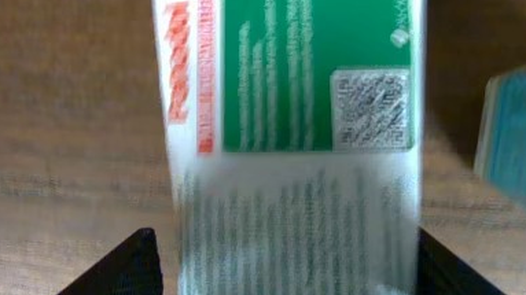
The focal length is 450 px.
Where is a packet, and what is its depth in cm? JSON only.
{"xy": [291, 24], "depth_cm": 7.5}
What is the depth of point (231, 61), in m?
0.076
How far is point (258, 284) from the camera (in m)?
0.077
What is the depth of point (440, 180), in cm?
10.7
